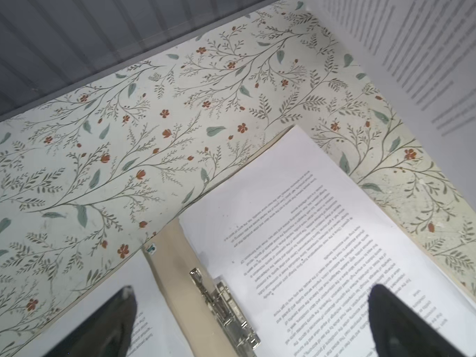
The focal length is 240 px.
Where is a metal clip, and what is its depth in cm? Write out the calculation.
Location: (243, 337)
Endpoints: (220, 326), (242, 313)
Size in pixels = √((242 - 220)² + (326 - 313)²) = 26 px
True size ≈ 2.8 cm
Distance from the camera = focal length × true size / size in pixels = 240 × 2.8 / 26 = 25.8 cm
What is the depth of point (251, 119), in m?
0.382
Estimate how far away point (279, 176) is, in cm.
33.1
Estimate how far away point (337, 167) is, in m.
0.326
